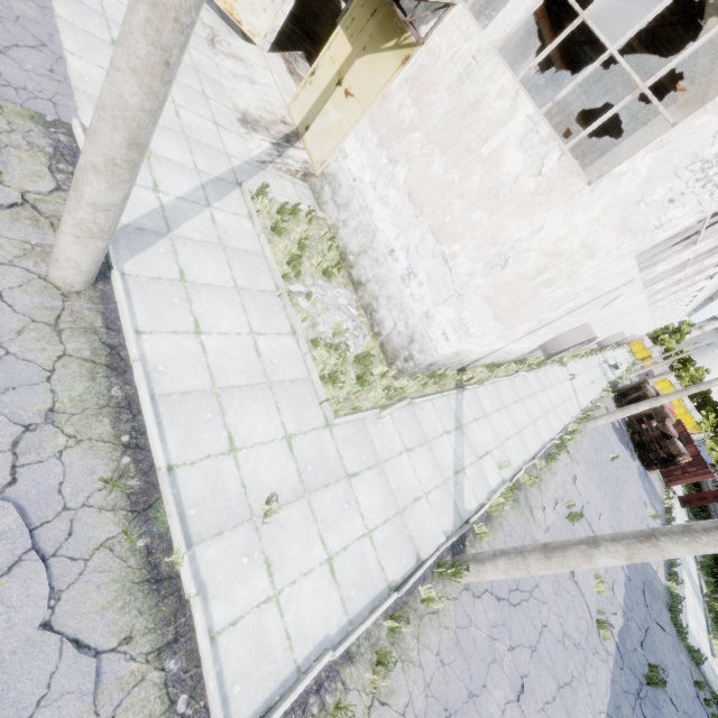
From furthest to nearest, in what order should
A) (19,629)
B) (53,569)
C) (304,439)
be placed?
(304,439)
(53,569)
(19,629)

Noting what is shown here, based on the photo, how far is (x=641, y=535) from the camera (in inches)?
215

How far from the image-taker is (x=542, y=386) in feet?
59.3

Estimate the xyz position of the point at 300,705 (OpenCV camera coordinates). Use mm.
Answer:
(-724, 4252, 4410)

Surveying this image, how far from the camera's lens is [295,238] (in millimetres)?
8852

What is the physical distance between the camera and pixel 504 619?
25.5 ft

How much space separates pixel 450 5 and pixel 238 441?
9.84 m

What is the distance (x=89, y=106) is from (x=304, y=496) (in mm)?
7865

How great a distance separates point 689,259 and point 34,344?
50.0ft

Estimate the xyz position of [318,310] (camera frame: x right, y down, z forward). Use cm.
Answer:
(-94, -112, 823)

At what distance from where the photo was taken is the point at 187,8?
8.93 ft

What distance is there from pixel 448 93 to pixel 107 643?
10.6 m

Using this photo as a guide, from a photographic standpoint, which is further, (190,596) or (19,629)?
(190,596)

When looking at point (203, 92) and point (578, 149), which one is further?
point (578, 149)

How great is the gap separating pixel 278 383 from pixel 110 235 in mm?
3294

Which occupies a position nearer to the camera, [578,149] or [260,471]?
[260,471]

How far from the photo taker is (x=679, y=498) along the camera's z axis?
29875mm

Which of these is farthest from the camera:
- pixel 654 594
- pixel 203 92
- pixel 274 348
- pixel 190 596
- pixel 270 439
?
pixel 654 594

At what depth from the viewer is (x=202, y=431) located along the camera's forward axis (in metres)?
5.14

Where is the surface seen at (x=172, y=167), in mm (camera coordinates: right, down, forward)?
(-3732, -3821, 7172)

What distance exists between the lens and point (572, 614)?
9875mm

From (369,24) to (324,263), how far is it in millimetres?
6195

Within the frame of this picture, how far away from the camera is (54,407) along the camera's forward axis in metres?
4.09
